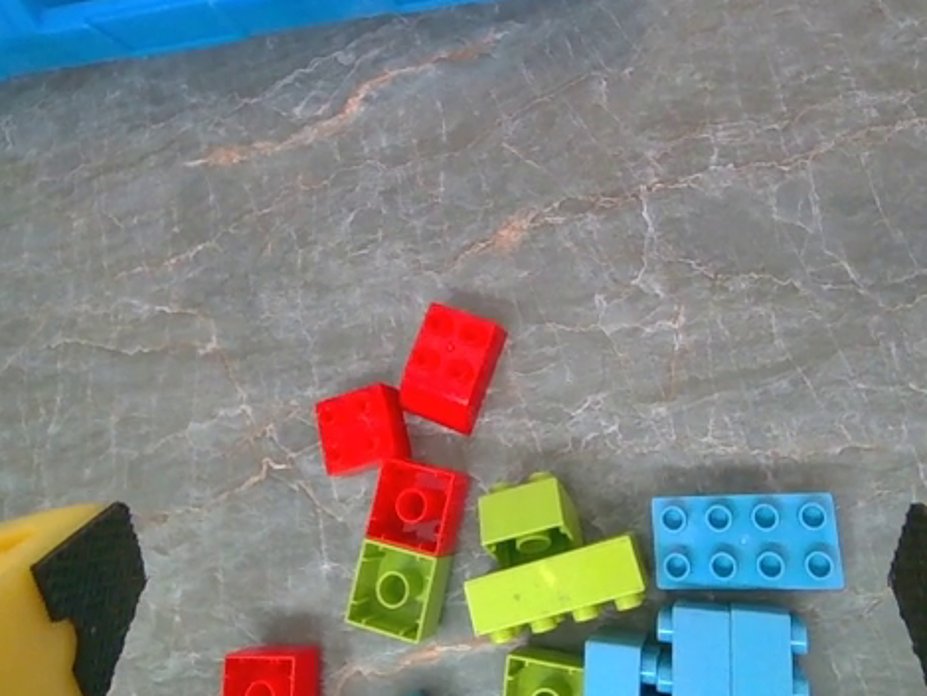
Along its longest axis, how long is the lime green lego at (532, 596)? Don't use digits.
Six centimetres.
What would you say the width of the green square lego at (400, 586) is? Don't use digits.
Four centimetres.
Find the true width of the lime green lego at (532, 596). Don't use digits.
Two centimetres.
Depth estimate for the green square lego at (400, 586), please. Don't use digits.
Thirty-one centimetres.
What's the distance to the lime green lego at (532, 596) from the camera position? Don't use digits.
Twenty-seven centimetres.
